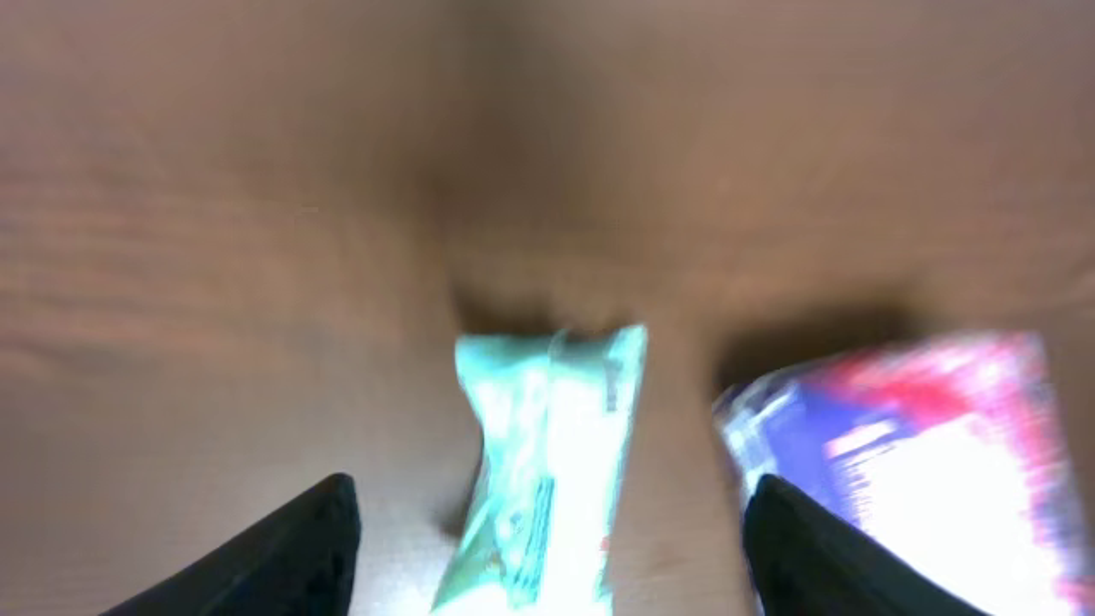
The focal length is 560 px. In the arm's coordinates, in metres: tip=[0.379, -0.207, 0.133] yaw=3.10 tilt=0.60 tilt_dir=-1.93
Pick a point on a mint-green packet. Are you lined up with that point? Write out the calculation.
Mint-green packet: at (550, 385)
Where the gripper would land if lowered vertically: (483, 430)
Error right in the image ≈ 0.021 m
Error up in the image ≈ 0.017 m
Image right, in the arm's axes = (cos(yaw), sin(yaw)) = (cos(3.10), sin(3.10)) = (-0.999, 0.042)
Image up, in the arm's axes = (-sin(yaw), cos(yaw)) = (-0.042, -0.999)
Move = error right × image right + error up × image up = 0.021 × (-0.999, 0.042) + 0.017 × (-0.042, -0.999) = (-0.022, -0.016) m
Target = tip + move = (0.379, -0.207) + (-0.022, -0.016) = (0.357, -0.223) m
Length of the move = √((-0.022)² + (-0.016)²) = 0.027 m
Lined up (within 0.02 m)? 0.027 ≥ 0.02, so no
